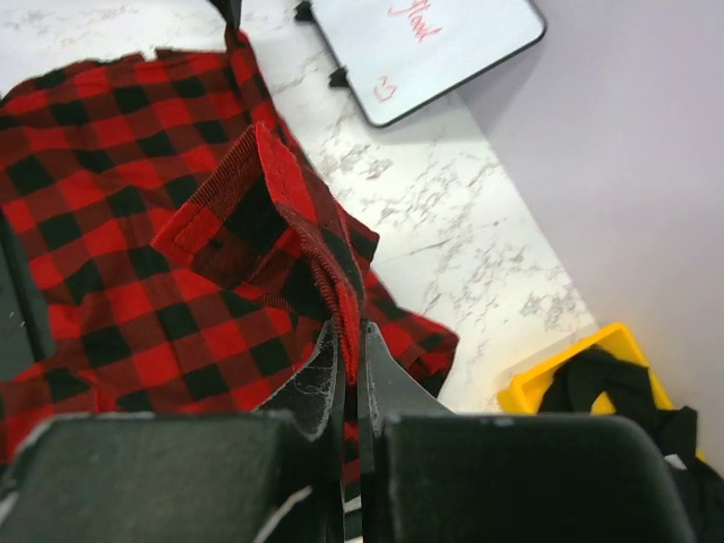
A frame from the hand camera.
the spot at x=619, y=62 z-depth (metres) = 0.589
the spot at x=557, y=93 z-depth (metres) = 0.675
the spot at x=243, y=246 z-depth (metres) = 0.170
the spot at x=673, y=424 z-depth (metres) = 0.615
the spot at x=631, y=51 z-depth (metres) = 0.572
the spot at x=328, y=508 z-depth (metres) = 0.061
